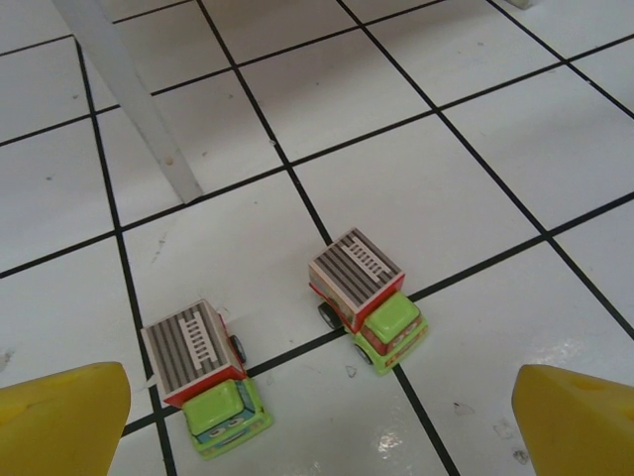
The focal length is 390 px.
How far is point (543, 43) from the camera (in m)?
0.270
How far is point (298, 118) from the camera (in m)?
0.245
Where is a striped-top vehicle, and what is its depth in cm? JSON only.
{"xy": [358, 282], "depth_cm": 15.0}
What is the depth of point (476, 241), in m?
0.196
